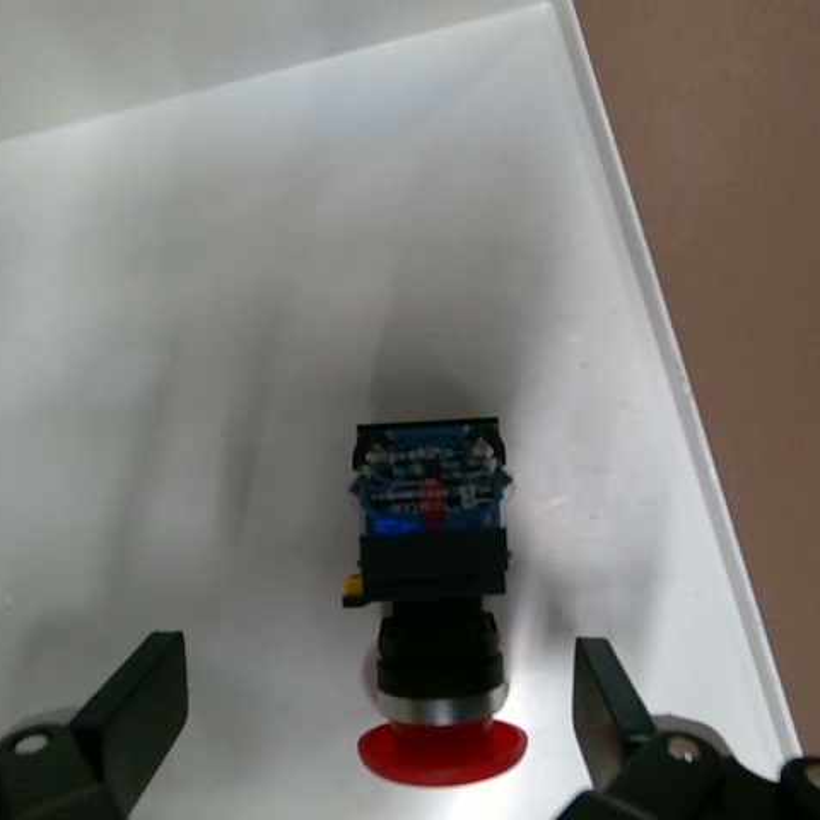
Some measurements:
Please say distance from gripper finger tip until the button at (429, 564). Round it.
Around 3 cm.
